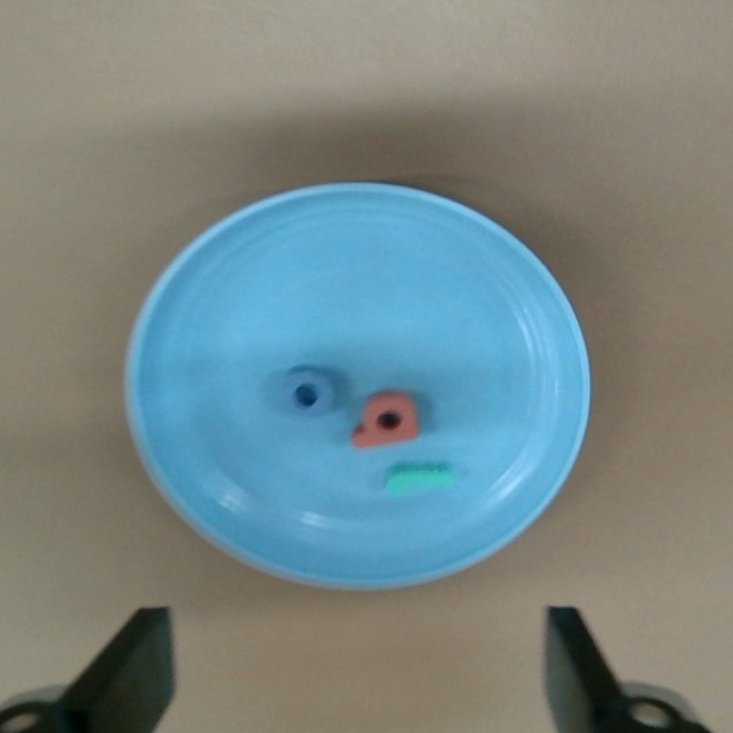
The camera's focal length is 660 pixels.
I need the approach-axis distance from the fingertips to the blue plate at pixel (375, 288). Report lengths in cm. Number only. 12.7
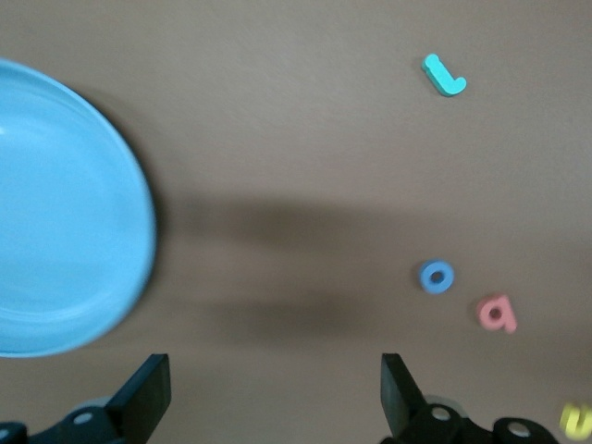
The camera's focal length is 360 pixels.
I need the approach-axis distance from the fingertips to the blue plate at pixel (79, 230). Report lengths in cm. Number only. 9.5
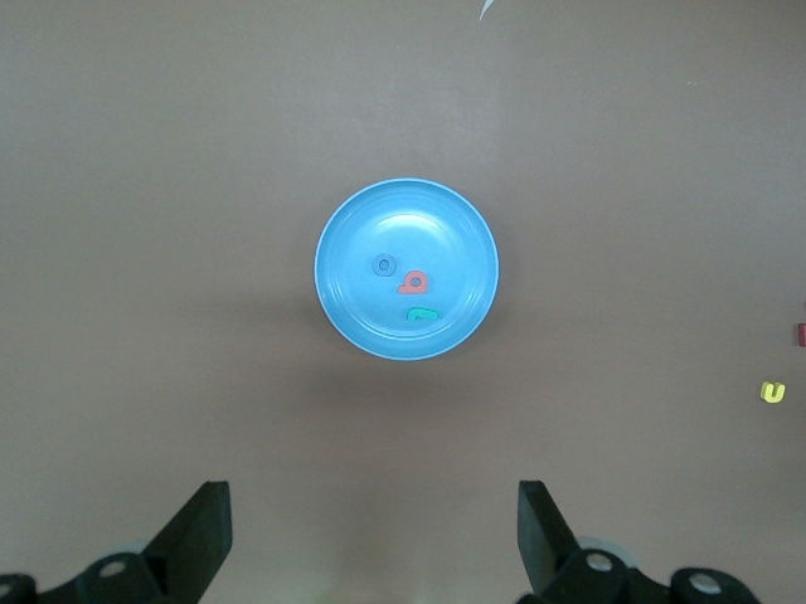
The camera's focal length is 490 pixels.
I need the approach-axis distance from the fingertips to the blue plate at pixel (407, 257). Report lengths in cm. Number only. 38.6
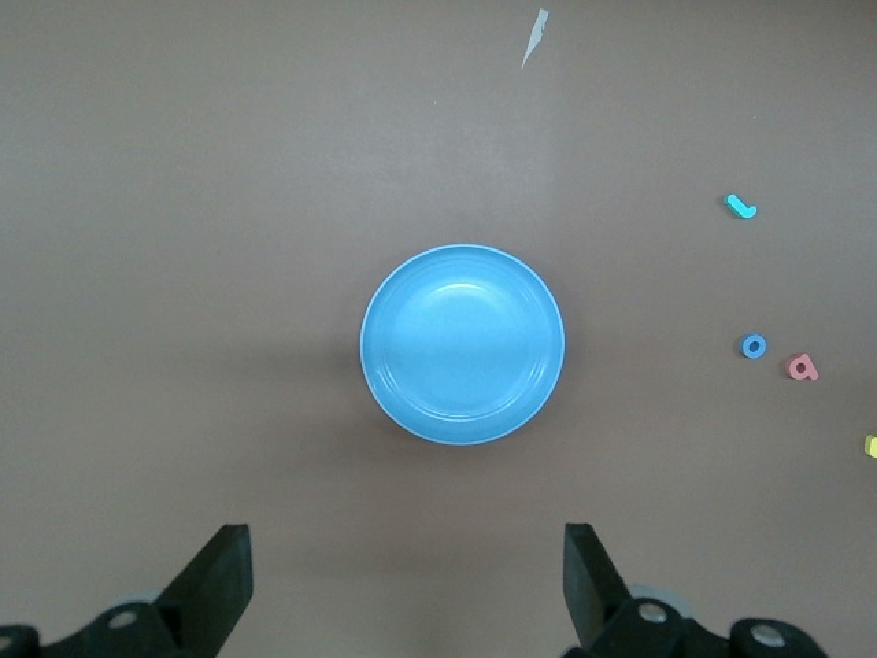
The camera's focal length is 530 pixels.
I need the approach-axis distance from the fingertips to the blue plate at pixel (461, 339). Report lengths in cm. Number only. 37.1
